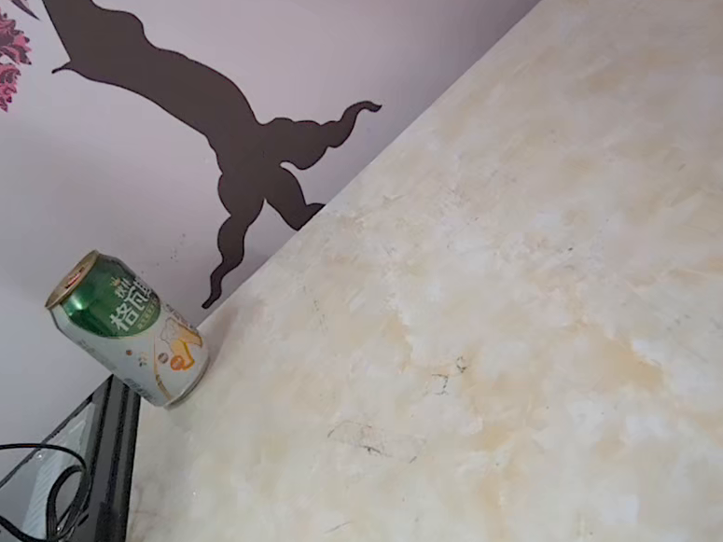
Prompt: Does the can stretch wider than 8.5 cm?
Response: no

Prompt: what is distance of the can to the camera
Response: 44.7 cm

